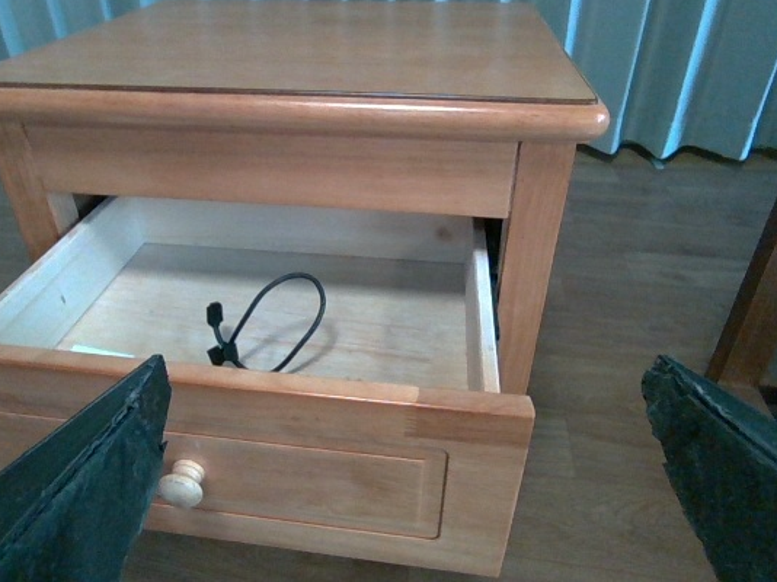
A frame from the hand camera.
The camera sees the drawer at (320, 466) at a depth of 32.0cm.
Going by the hand-eye camera, the hand must shift toward the drawer at (320, 466) down.
Compared with the jaws, the drawer at (320, 466) is off to the left.
